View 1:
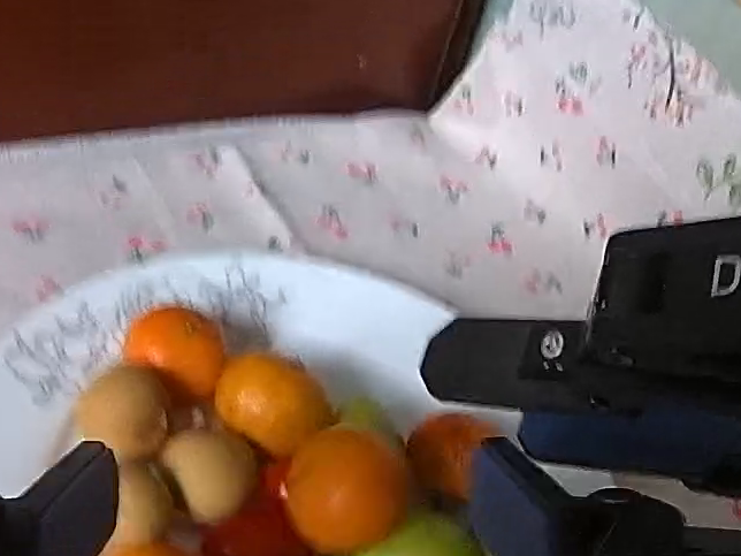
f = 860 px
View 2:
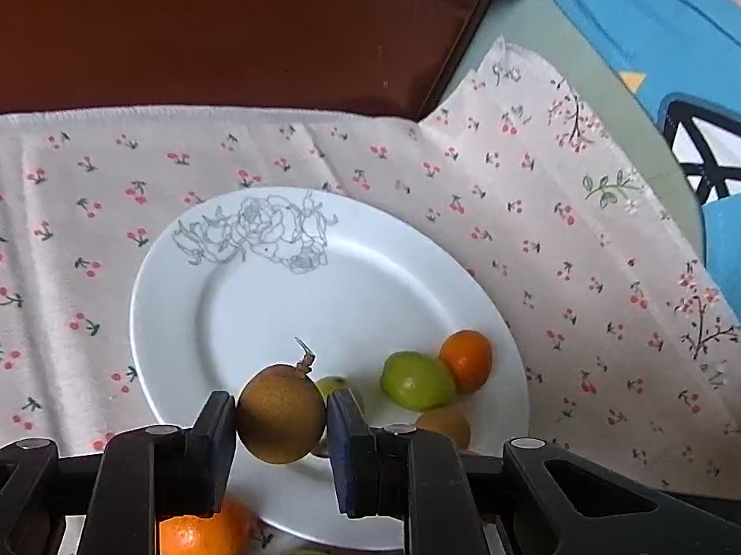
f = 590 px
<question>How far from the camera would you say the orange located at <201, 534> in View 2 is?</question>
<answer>I'd say 180 millimeters.</answer>
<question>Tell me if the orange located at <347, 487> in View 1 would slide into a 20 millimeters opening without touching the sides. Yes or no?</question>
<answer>No.</answer>
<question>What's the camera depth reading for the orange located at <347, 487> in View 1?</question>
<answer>Estimated at 210 millimeters.</answer>
